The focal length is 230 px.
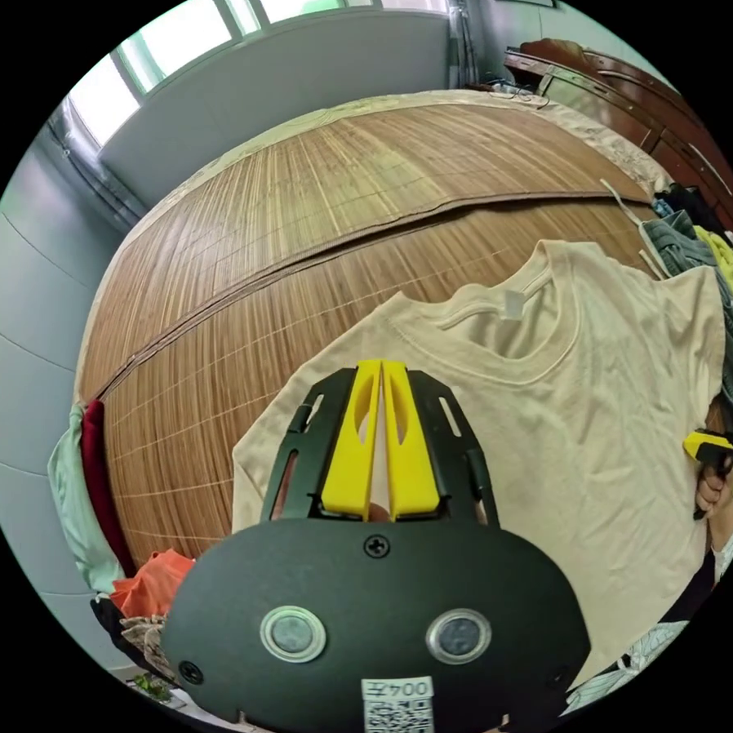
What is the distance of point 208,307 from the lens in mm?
297

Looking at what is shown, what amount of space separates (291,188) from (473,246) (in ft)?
1.210

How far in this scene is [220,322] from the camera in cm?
28.1

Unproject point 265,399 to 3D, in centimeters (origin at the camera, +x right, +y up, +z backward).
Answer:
(-10.9, -3.5, -23.5)

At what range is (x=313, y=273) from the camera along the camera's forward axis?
276mm

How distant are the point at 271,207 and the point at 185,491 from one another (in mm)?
480

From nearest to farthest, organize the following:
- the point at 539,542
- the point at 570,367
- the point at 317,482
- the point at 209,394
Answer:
the point at 317,482 < the point at 539,542 < the point at 570,367 < the point at 209,394

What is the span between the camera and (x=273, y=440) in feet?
0.704

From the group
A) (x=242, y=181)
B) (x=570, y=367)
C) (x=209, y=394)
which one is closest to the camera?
(x=570, y=367)

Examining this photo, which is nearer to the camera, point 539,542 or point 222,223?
point 539,542

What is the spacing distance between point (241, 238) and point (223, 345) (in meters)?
0.213

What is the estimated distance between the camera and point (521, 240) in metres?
0.242

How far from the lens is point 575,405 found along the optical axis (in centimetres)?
17.1

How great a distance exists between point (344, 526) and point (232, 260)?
0.407 meters

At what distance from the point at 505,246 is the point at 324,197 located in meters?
0.299

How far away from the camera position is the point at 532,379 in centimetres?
18.9

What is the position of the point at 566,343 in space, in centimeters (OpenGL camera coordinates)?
(21.8, 2.6, -19.2)

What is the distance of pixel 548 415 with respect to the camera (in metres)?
0.176

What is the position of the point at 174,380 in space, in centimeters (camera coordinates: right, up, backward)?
(-28.4, -2.0, -27.2)

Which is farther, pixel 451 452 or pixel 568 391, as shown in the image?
pixel 568 391

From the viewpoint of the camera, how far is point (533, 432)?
175 mm

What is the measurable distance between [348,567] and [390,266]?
0.275 meters

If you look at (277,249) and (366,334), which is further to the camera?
(277,249)
